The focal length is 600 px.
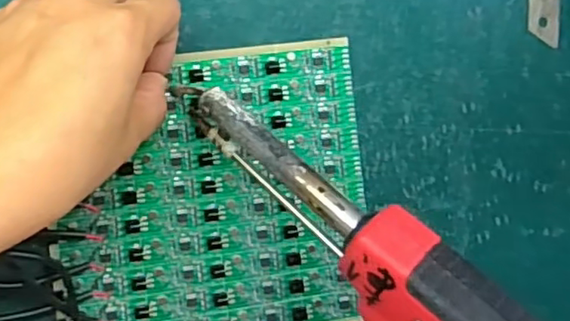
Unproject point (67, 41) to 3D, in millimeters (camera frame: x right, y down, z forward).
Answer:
(-77, -42, 200)

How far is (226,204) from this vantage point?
29.6cm

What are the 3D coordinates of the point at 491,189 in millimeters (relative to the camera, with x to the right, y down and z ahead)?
(105, 13, 336)

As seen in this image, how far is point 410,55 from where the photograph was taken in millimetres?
316

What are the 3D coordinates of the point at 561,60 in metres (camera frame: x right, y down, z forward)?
(0.145, -0.056, 0.339)

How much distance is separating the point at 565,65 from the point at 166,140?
0.710 ft

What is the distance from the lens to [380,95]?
31.4 centimetres

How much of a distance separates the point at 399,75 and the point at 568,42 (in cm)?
9.7

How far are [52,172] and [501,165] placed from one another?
236 millimetres

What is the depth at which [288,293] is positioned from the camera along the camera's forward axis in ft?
1.019

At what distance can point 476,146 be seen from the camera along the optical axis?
13.03 inches

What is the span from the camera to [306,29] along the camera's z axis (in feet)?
0.980

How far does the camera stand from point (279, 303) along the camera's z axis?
1.015 ft

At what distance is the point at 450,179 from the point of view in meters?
0.329

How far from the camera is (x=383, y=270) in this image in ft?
0.732

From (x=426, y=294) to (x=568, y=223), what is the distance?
0.168 metres
